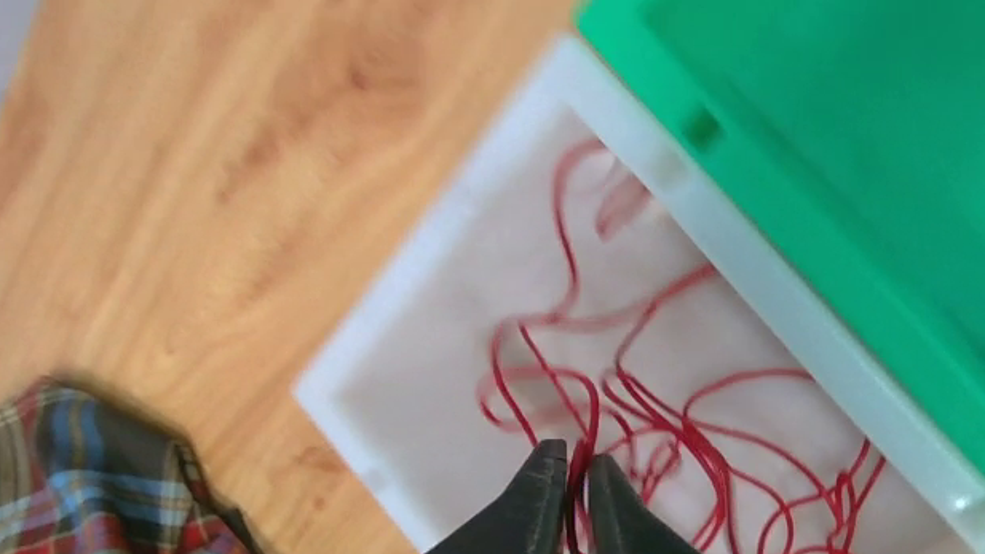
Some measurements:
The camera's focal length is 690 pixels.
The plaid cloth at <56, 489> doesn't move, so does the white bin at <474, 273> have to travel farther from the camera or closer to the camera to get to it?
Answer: farther
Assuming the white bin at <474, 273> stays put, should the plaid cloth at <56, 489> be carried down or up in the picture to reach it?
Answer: up
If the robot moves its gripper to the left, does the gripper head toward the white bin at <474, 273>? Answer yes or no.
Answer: Yes.
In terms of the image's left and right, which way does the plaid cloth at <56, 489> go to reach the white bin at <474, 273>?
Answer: right
